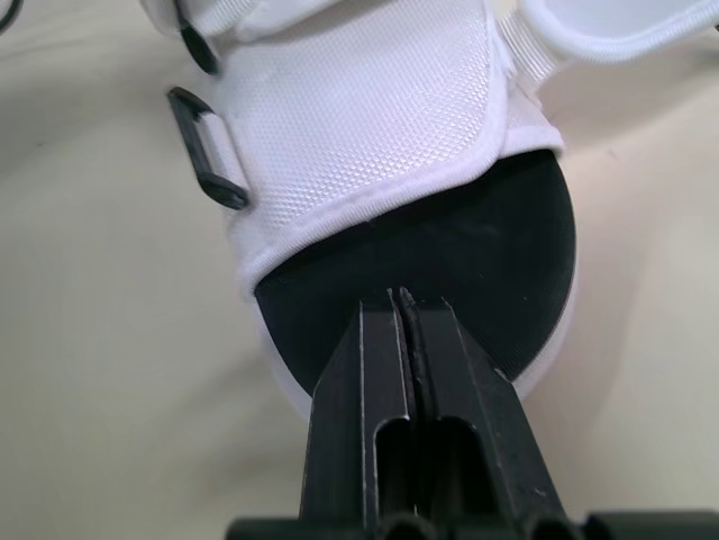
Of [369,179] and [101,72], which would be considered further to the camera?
[101,72]

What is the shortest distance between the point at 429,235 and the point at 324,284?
0.095ft

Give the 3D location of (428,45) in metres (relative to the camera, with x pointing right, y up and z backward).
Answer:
(0.017, 0.059, -0.115)

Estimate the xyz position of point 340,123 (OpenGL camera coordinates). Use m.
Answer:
(-0.005, 0.036, -0.109)

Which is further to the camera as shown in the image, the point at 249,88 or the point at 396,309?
the point at 249,88

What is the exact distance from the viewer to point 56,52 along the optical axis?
9.20 inches

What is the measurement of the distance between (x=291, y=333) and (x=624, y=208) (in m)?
0.106

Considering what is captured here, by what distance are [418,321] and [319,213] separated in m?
0.037

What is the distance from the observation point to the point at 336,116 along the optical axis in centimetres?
11.0

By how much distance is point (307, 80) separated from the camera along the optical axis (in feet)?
0.377

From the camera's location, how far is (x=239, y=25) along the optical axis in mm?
127

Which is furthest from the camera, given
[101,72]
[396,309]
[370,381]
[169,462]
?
[101,72]

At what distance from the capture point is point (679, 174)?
5.58 inches

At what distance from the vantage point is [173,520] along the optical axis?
0.328 feet

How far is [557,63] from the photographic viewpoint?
4.46 inches

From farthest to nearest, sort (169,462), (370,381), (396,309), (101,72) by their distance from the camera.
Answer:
(101,72) → (169,462) → (396,309) → (370,381)

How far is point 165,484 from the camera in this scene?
10.5 cm

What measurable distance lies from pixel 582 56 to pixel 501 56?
0.066 feet

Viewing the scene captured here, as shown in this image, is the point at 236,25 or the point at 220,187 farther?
the point at 236,25

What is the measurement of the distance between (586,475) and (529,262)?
0.168 feet

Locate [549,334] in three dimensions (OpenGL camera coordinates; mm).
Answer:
(49, -17, -114)

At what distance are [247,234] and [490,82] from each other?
0.071 m

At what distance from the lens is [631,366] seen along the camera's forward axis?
0.108 m
